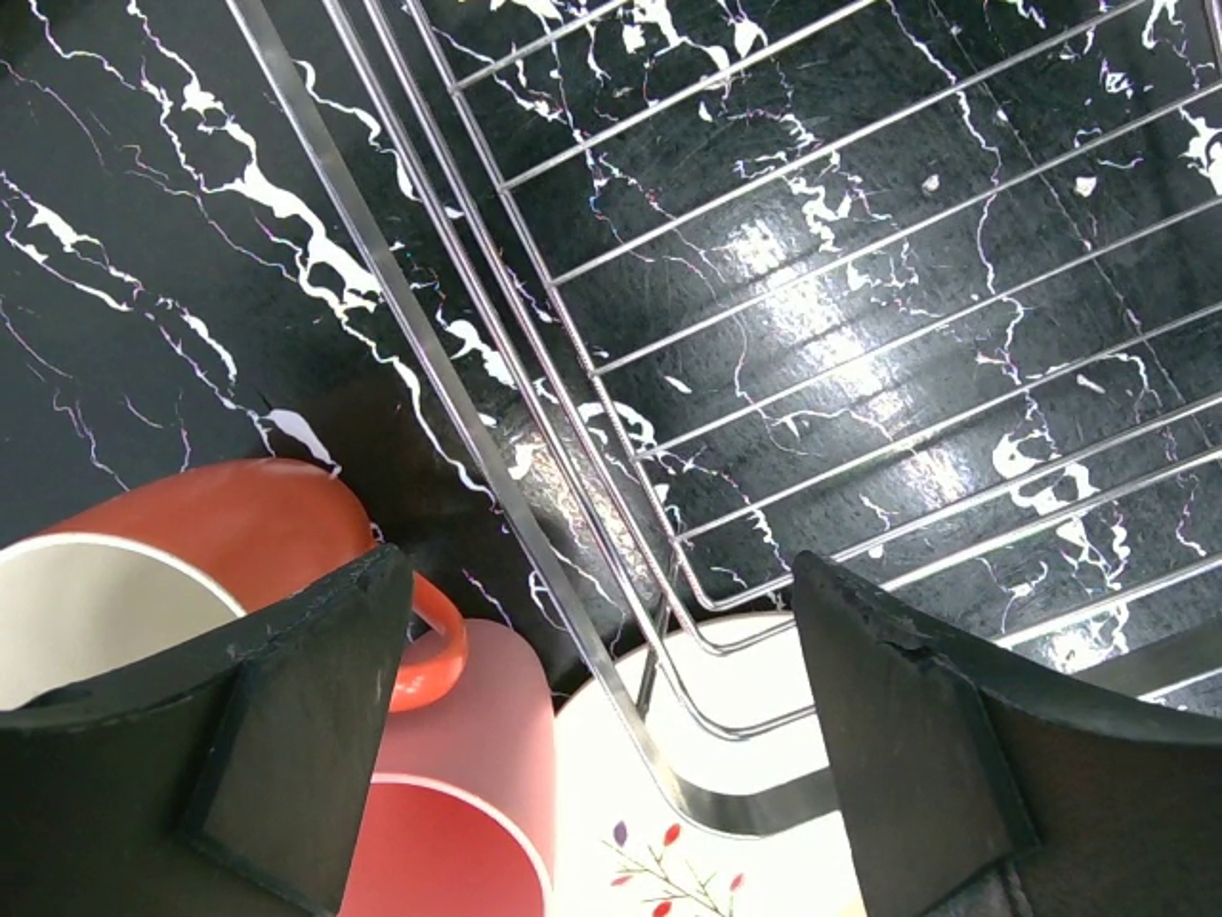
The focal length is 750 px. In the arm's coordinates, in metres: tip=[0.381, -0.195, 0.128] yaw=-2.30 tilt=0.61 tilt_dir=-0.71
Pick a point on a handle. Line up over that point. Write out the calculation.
Handle: at (422, 682)
Going straight down, the gripper lands at: (610, 438)
Offset right in the picture ≈ -0.047 m
Offset up in the picture ≈ -0.047 m
Picture right, in the arm's axes = (cos(yaw), sin(yaw)) = (cos(-2.30), sin(-2.30)) = (-0.666, -0.746)
Picture up, in the arm's axes = (-sin(yaw), cos(yaw)) = (0.746, -0.666)
Move = offset right * picture right + offset up * picture up = -0.047 * (-0.666, -0.746) + (-0.047) * (0.746, -0.666) = (-0.004, 0.066) m
New position = tip + move = (0.381, -0.195) + (-0.004, 0.066) = (0.377, -0.129) m
Length of the move = sqrt((-0.004)^2 + 0.066^2) = 0.066 m
Lined up before moving (within 0.02 m)? 0.066 >= 0.02, so no
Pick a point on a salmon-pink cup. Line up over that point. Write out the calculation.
Salmon-pink cup: at (455, 841)
Going straight down, the gripper lands at: (610, 438)
Offset right in the picture ≈ -0.049 m
Offset up in the picture ≈ -0.124 m
Picture right, in the arm's axes = (cos(yaw), sin(yaw)) = (cos(-2.30), sin(-2.30)) = (-0.666, -0.746)
Picture up, in the arm's axes = (-sin(yaw), cos(yaw)) = (0.746, -0.666)
Move = offset right * picture right + offset up * picture up = -0.049 * (-0.666, -0.746) + (-0.124) * (0.746, -0.666) = (-0.060, 0.119) m
New position = tip + move = (0.381, -0.195) + (-0.060, 0.119) = (0.321, -0.076) m
Length of the move = sqrt((-0.060)^2 + 0.119^2) = 0.133 m
Lined up before moving (within 0.02 m)? 0.133 >= 0.02, so no
